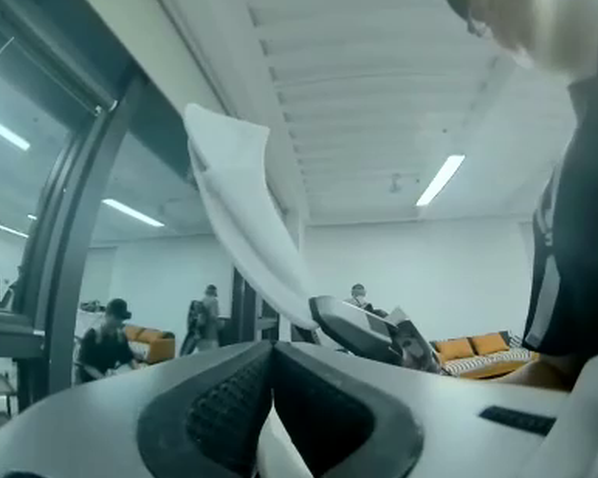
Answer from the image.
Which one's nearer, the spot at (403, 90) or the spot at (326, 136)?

the spot at (403, 90)

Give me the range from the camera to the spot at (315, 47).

4.6 feet

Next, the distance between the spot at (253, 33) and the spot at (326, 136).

4.2 feet

